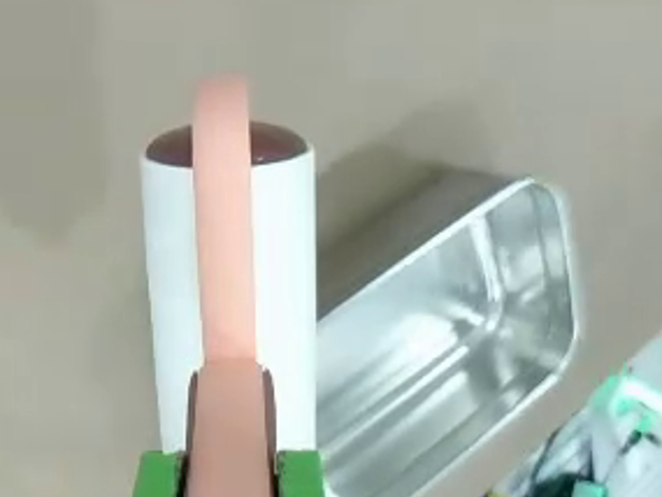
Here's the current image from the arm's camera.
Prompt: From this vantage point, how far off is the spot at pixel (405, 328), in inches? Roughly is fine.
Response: Around 18 inches

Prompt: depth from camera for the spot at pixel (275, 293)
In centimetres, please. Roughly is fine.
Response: Around 20 centimetres

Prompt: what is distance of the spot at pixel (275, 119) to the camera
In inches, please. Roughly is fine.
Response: Around 14 inches

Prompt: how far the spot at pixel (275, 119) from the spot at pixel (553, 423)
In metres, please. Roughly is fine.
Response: Around 0.32 metres

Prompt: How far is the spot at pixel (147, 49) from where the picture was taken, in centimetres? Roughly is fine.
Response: Around 32 centimetres

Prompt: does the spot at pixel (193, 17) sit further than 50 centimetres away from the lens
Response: Nope

